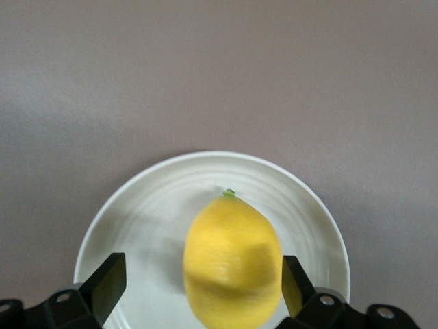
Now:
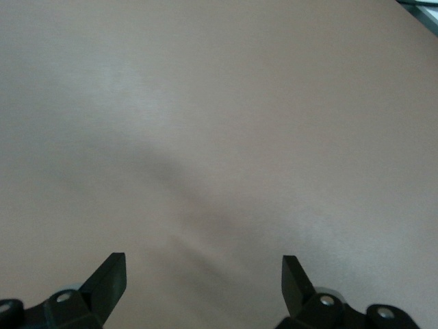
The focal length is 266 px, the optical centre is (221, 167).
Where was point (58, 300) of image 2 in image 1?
on the gripper
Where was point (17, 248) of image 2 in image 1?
out of view
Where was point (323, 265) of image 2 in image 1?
[106, 90]
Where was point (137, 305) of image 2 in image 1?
out of view
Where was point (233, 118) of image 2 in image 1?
out of view
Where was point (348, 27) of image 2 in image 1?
out of view
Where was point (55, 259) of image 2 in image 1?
out of view
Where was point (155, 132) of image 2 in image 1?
out of view
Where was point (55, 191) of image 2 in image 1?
out of view
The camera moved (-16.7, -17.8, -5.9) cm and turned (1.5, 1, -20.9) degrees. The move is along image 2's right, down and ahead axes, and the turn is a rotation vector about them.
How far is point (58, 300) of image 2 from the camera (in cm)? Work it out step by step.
In image 1: it moves with the camera, so can't triangulate
Depth ≈ 10.1 cm
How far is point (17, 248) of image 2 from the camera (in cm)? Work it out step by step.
In image 1: out of view, so can't triangulate
Depth ≈ 23.9 cm
